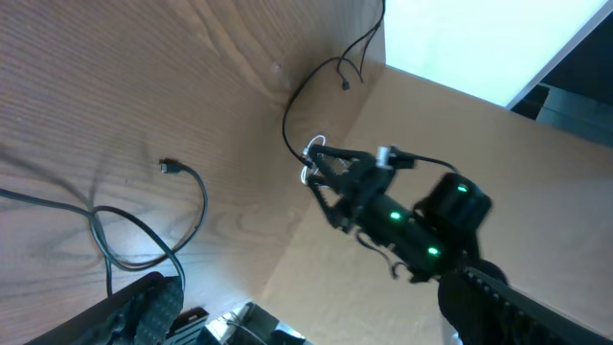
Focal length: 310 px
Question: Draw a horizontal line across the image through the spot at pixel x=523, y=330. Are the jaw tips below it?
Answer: No.

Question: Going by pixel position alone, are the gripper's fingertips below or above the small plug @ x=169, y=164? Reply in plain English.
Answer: The gripper's fingertips appear below the small plug @ x=169, y=164 in the image.

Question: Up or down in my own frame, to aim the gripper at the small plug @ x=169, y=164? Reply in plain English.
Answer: In the end effector's frame, the vertical direction toward the small plug @ x=169, y=164 is down.

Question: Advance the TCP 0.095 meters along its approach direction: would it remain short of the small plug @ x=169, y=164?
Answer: yes

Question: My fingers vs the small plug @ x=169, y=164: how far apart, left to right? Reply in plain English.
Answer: The side offset from the fingertips to the small plug @ x=169, y=164 works out to 0.150 meters left.

